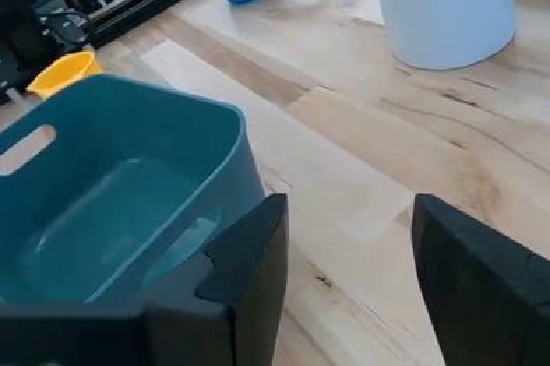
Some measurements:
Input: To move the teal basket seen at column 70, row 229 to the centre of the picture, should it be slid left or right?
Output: right
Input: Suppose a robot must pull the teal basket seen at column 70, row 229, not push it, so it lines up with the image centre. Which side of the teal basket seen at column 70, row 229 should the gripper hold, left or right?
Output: right
